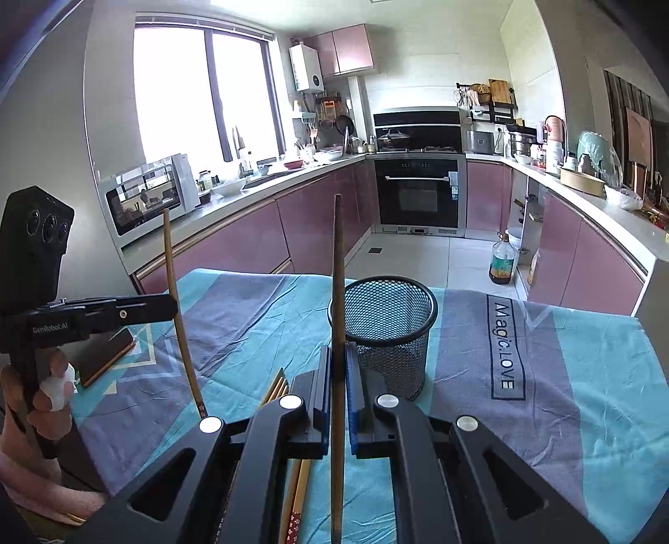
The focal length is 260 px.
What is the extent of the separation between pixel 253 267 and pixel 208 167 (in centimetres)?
95.3

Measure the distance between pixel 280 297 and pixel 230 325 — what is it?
0.09 m

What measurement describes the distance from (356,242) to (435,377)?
77.31 inches

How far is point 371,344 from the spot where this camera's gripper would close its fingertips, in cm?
4.6

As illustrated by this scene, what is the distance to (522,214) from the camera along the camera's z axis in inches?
53.25

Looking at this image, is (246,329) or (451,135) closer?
(246,329)

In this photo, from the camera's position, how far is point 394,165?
201.6cm

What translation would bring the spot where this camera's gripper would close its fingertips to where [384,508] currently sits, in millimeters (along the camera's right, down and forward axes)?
(35, 127, 9)

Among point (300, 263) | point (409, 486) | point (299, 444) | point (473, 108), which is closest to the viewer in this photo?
point (409, 486)

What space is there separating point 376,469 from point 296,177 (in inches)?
50.90

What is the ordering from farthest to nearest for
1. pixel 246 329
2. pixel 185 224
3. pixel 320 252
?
1. pixel 320 252
2. pixel 185 224
3. pixel 246 329

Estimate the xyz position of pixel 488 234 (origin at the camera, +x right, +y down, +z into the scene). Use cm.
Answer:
(136.9, -49.6, 198.3)

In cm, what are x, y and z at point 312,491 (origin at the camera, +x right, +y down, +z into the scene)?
(-1.9, 16.1, 15.8)

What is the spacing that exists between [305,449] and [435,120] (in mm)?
2692

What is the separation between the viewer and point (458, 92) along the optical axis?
174.5 cm

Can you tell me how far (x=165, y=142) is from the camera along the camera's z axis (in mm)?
1063

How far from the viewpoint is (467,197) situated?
1905mm

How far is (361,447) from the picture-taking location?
6.3cm

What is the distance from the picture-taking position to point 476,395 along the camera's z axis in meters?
0.21

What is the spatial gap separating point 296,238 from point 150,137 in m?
1.06

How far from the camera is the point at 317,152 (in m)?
2.02

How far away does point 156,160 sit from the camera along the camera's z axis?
1036 millimetres

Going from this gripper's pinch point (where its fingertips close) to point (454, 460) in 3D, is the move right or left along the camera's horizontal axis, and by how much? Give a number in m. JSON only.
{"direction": "right", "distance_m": 0.032}

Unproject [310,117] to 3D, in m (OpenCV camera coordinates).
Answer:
(-0.248, -1.624, 2.022)

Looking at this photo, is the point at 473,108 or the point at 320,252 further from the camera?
the point at 473,108

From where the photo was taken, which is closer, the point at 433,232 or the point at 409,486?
the point at 409,486

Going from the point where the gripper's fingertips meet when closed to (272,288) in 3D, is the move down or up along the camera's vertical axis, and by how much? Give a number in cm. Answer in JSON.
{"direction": "up", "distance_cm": 3.8}
